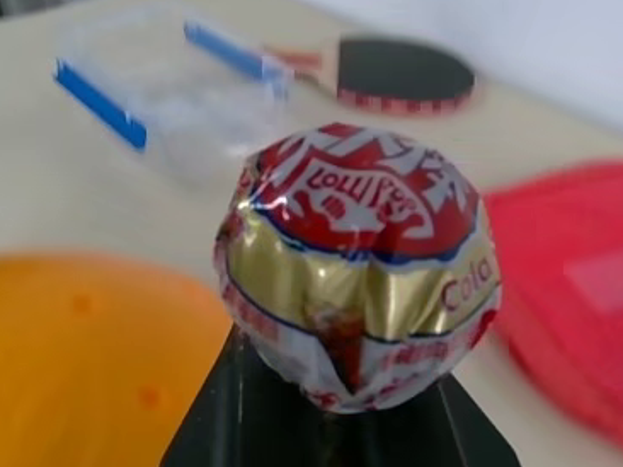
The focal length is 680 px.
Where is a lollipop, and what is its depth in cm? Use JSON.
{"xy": [354, 265], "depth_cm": 6.0}
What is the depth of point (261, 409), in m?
0.07
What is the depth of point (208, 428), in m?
0.07
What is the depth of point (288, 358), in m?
0.06
